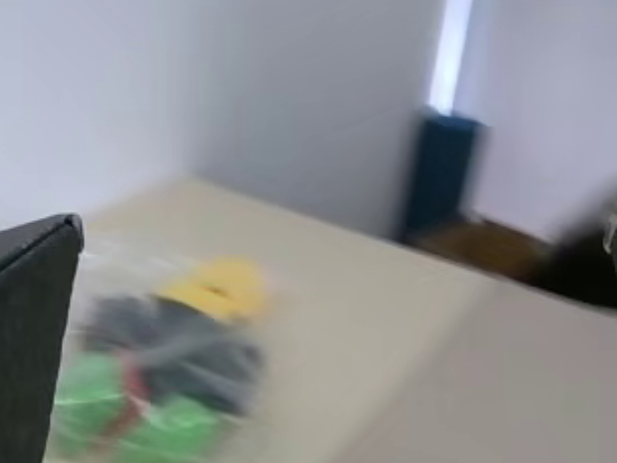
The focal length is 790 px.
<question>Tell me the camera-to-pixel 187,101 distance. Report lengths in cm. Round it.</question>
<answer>roughly 90 cm</answer>
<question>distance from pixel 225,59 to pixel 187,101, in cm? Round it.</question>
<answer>roughly 8 cm</answer>
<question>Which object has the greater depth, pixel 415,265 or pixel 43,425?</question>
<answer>pixel 415,265</answer>
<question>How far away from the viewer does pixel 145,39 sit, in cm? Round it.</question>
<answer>roughly 81 cm</answer>
